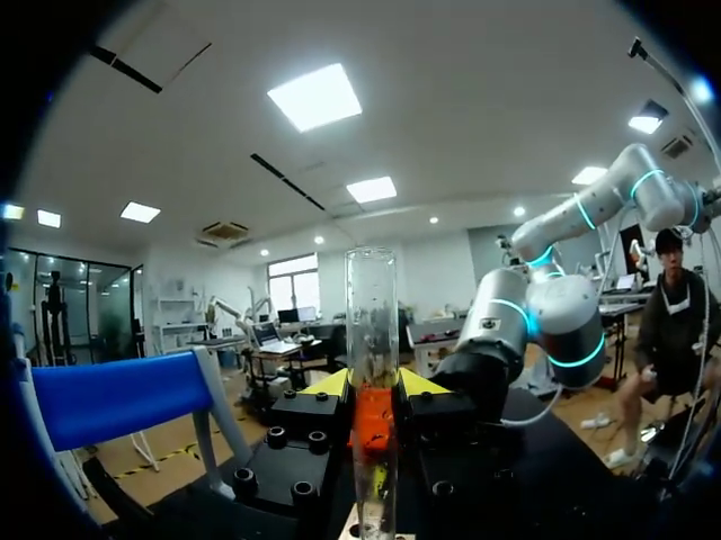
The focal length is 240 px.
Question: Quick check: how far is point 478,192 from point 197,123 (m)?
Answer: Roughly 3.90 m.

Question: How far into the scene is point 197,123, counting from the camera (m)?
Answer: Roughly 1.25 m.

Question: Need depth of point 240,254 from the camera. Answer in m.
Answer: Roughly 5.01 m.

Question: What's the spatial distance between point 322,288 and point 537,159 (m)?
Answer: Roughly 5.21 m.

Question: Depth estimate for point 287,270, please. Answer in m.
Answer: Roughly 6.08 m.

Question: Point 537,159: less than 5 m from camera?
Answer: Yep.

